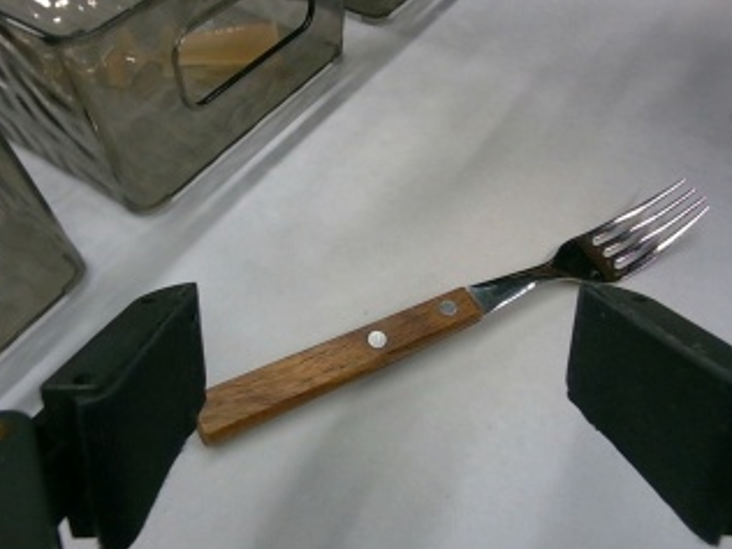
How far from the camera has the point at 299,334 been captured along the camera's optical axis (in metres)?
0.175

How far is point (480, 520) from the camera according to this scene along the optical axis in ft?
0.473

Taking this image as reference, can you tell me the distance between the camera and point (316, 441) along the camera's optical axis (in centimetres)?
15.5

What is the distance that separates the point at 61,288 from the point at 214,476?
8.8cm

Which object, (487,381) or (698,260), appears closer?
(487,381)

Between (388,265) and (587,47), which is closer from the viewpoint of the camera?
(388,265)

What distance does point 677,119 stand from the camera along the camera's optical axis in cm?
25.8

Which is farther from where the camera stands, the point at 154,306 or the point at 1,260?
the point at 1,260

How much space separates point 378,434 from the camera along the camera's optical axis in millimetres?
157

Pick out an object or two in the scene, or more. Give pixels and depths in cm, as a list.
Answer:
- fork (436, 334): 16.7 cm

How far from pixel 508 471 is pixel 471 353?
0.131 feet

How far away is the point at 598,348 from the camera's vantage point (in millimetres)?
91

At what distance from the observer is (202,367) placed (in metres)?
0.095

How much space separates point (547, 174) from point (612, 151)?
0.039 metres

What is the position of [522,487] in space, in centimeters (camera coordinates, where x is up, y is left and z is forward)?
(-6.3, -4.6, 15.0)

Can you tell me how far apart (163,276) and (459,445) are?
12.1 cm

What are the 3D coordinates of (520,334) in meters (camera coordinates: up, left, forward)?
(-0.021, -0.054, 0.180)

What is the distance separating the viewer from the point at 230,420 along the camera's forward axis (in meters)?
0.147
